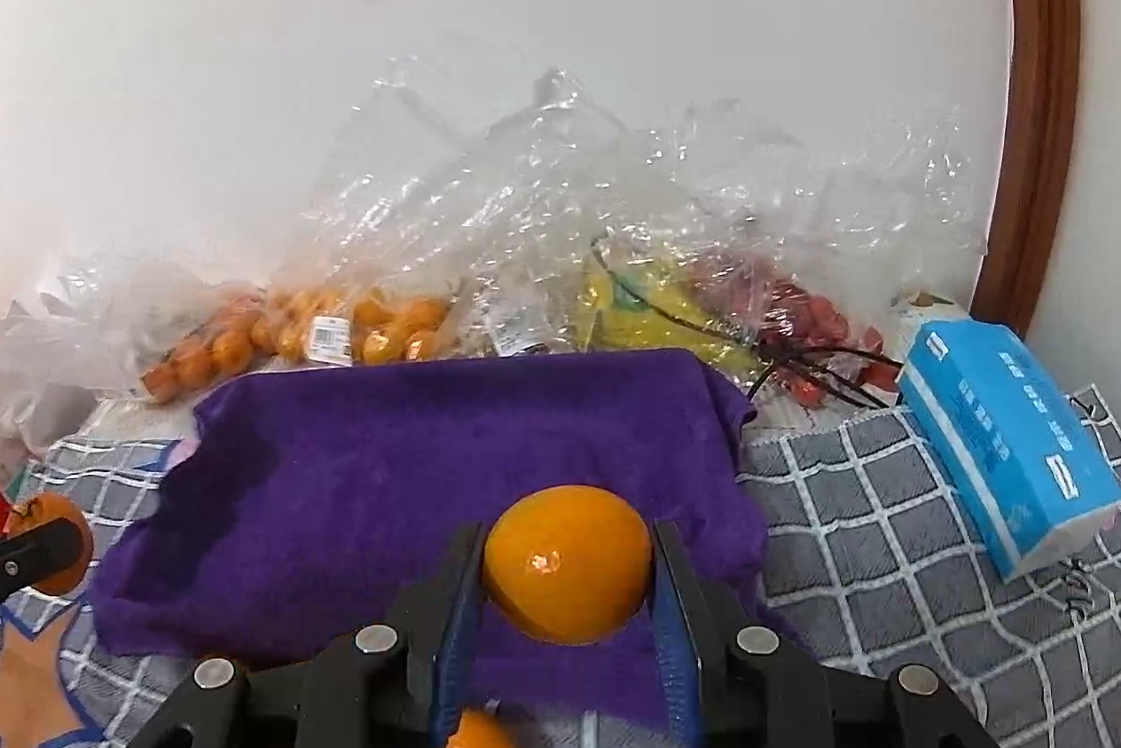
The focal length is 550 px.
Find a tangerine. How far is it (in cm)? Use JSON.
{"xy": [568, 553], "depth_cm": 10.1}
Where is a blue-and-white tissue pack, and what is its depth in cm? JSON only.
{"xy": [947, 376], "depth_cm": 26.2}
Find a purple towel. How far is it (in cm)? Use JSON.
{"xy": [326, 489], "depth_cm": 31.4}
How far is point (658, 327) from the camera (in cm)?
36.6
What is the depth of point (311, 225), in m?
0.389
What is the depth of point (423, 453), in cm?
33.3
